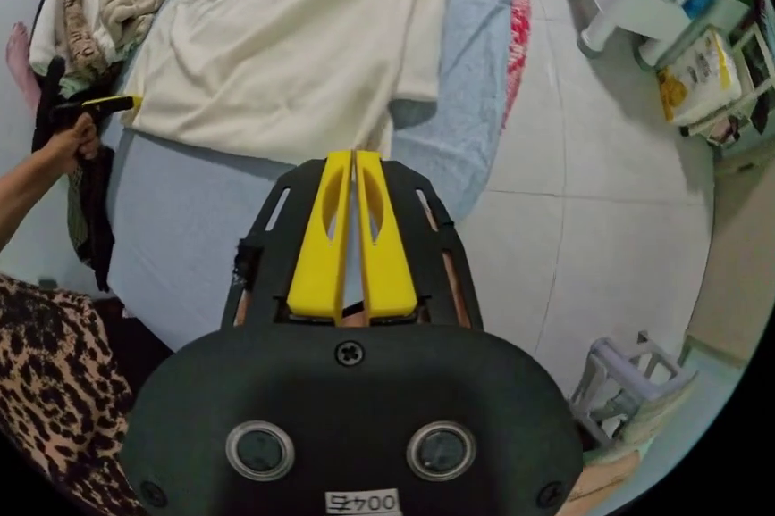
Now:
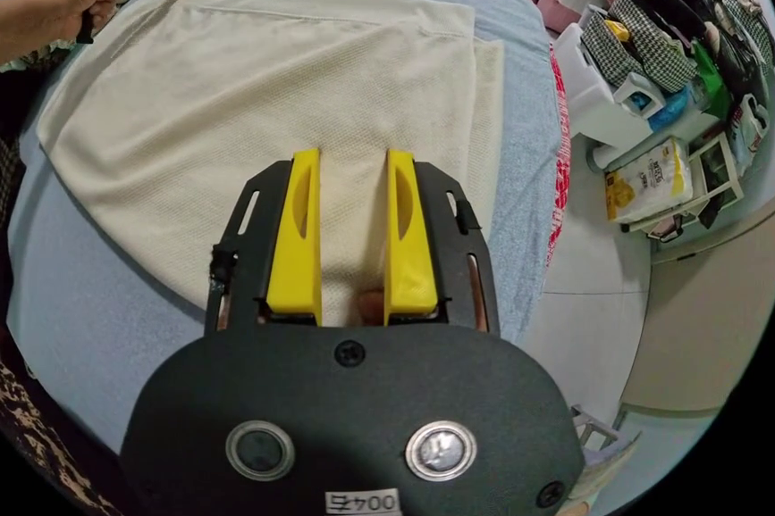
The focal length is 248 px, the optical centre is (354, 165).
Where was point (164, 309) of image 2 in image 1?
[230, 179]
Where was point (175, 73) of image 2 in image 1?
[215, 36]
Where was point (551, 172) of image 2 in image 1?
[504, 18]
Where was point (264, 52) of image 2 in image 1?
[271, 1]
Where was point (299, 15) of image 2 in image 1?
out of view
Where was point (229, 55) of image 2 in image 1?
[249, 12]
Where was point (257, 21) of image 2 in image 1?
out of view
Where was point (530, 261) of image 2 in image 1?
[490, 85]
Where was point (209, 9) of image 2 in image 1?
out of view
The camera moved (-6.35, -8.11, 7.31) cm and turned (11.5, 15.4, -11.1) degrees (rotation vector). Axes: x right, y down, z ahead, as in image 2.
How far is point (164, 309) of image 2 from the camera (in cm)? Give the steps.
In image 1: (230, 179)
Lens distortion: too large to triangulate
Estimated depth ~ 13.8 cm
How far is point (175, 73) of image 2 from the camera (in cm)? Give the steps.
In image 1: (215, 36)
Lens distortion: too large to triangulate
Estimated depth ~ 21.0 cm
